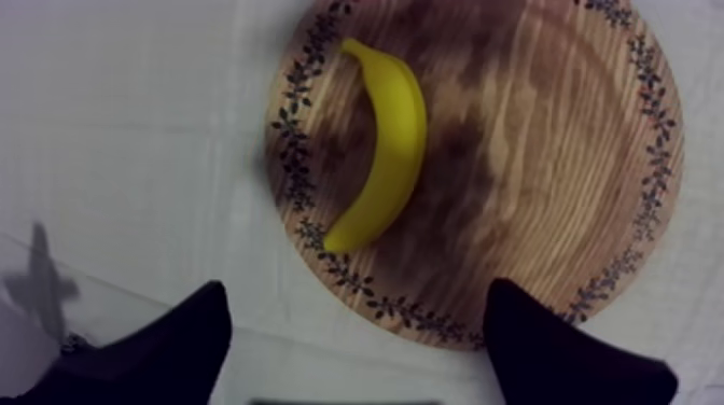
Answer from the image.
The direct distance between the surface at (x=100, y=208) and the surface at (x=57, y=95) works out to 0.14 m.
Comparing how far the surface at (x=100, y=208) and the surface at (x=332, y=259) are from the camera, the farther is the surface at (x=100, y=208).
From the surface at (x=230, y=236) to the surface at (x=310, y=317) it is 0.09 m.
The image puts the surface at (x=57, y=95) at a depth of 0.34 m.
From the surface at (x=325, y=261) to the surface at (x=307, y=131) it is 0.10 m.
